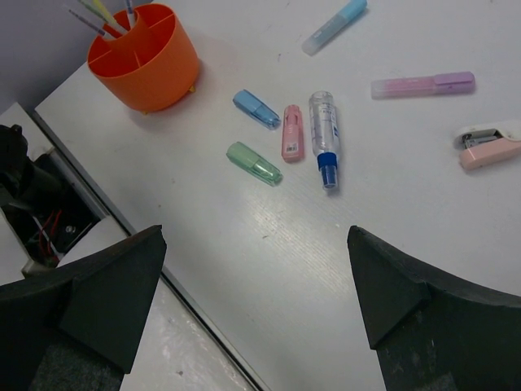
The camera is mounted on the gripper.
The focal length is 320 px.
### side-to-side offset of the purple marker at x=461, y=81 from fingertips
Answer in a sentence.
The side offset from the fingertips to the purple marker at x=461, y=81 works out to 23.2cm right.

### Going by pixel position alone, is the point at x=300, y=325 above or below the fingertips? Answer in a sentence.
The point at x=300, y=325 appears below the fingertips in the shot.

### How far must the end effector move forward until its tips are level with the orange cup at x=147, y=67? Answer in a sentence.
For the fingertips to be even with the orange cup at x=147, y=67, the arm must advance 31.9cm.

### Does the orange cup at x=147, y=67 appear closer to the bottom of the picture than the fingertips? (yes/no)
No.

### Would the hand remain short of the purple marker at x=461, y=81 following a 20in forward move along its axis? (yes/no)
no

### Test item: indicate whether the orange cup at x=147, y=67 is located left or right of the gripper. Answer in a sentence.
To grasp the orange cup at x=147, y=67, the jaws have to slide left.

